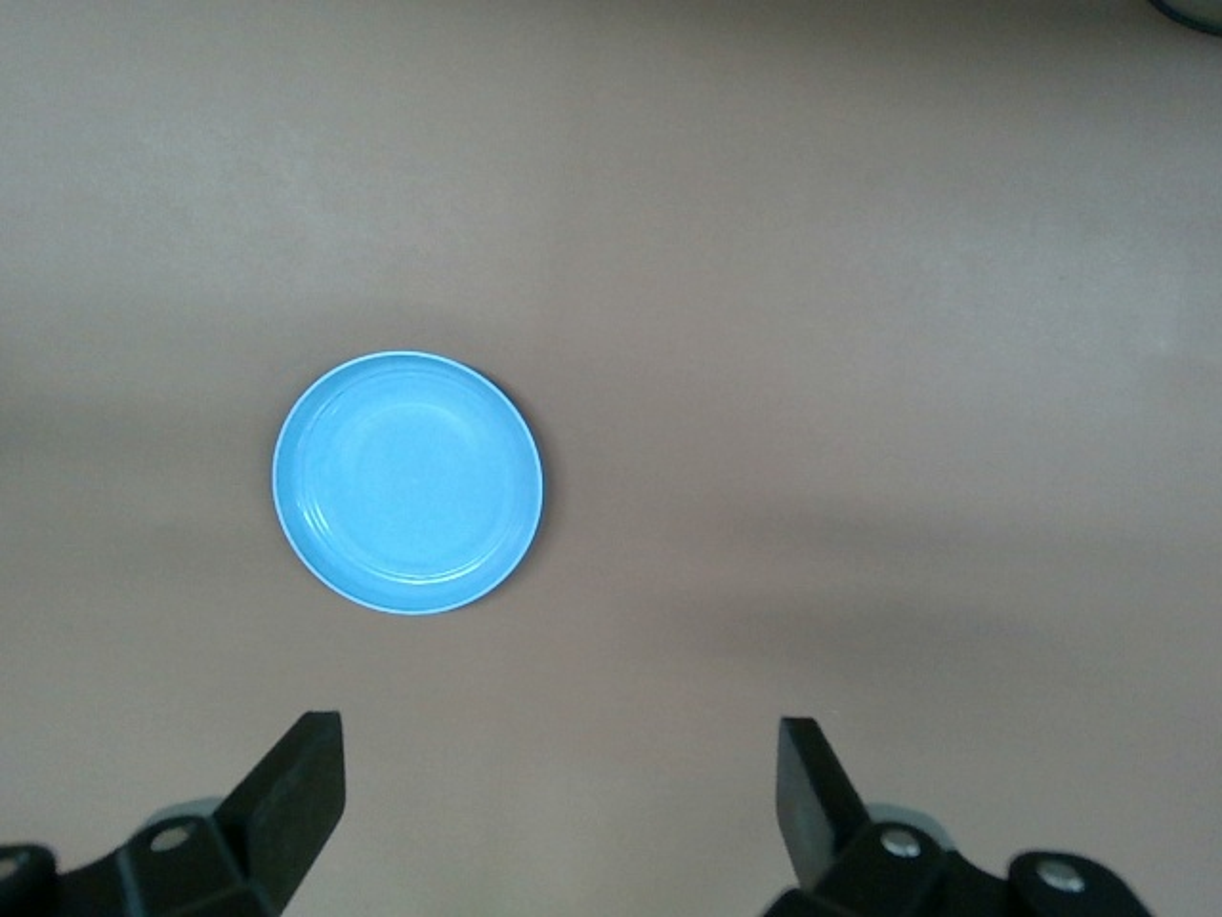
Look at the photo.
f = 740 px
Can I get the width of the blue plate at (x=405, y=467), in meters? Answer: 0.199 m.
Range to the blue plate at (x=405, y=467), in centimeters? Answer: 56.2 cm.
